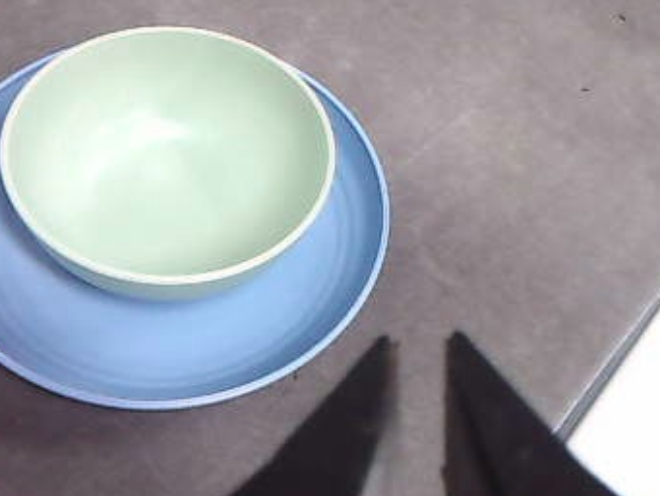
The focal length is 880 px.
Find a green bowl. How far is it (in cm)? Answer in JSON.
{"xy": [169, 154], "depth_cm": 43.8}
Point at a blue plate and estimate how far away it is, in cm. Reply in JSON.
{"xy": [95, 347], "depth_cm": 37.0}
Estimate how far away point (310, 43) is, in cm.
50.8
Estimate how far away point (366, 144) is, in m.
0.446
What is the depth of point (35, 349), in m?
0.359
